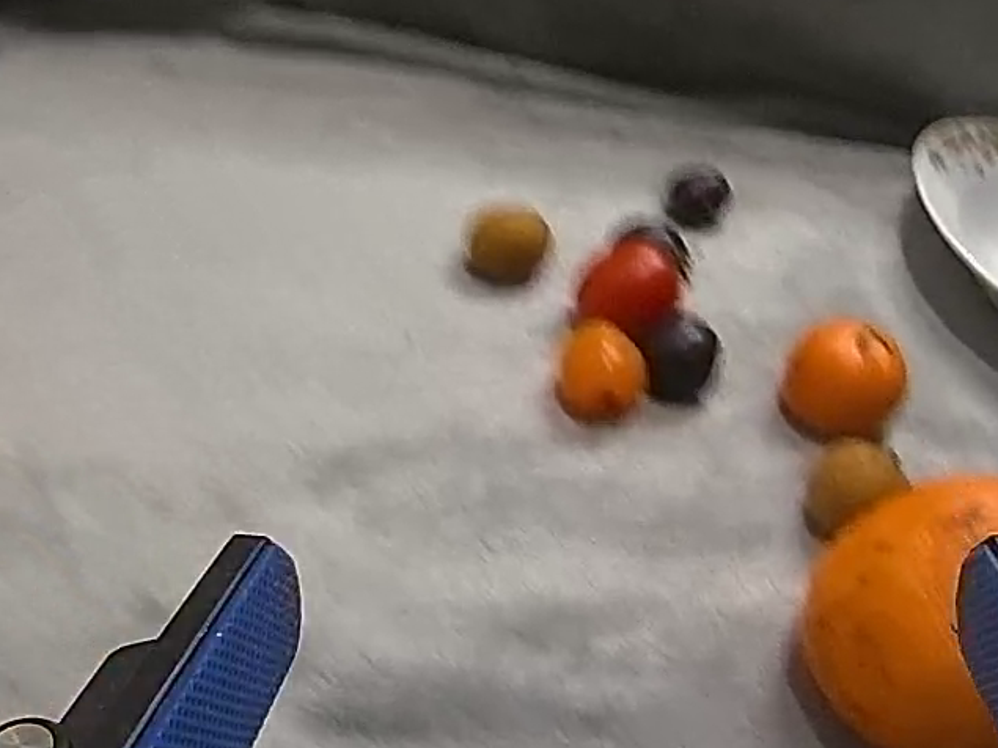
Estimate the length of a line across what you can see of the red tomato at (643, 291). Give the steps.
True size: about 3.0 cm
Endpoints: (586, 268), (679, 307)
Size in the image = sqrt((679 - 586)^2 + (307 - 268)^2) = 101 px
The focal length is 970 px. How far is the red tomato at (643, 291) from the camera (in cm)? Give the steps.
Distance from the camera = focal length * true size / size in the image = 970 * 3.0 / 101 = 28.8 cm
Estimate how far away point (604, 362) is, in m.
0.27
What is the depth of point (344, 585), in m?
0.21
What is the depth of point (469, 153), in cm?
36.1
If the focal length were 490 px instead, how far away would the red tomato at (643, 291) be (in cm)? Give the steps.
Distance from the camera = focal length * true size / size in the image = 490 * 3.0 / 101 = 14.6 cm
